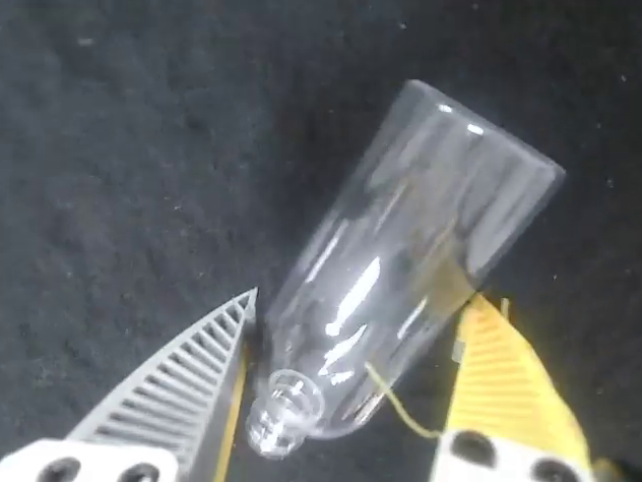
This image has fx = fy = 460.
**Depth to the point at 581,63, please. [m] Use a full sentence.**
The point at 581,63 lies at roughly 0.12 m from the camera.

**Range to the point at 268,244? [m] Use a full sentence.**
Along the camera's viewing axis, the point at 268,244 is 0.14 m out.

**Is the point at 108,328 more than 0.1 m from where the picture was taken? Answer yes or no.**
yes

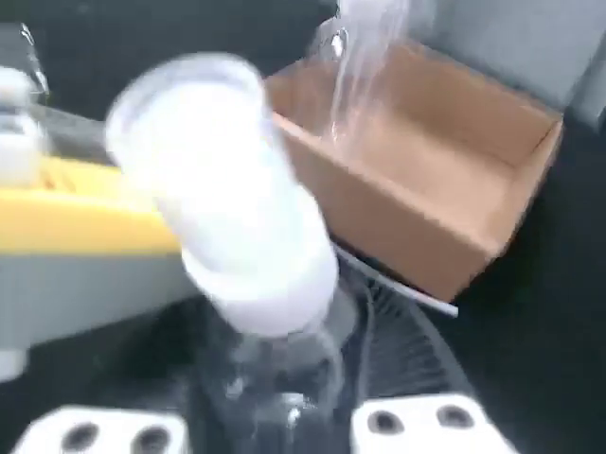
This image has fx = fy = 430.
**Depth to the point at 402,110, please. [m] Use a full sentence.**
The point at 402,110 lies at roughly 0.34 m from the camera.

**Range to the cardboard box seen at 425,228? [m] Use a full sentence.**
Along the camera's viewing axis, the cardboard box seen at 425,228 is 0.21 m out.

**Is the point at 158,38 more than 0.7 m from where the picture was taken? Answer yes or no.**
no

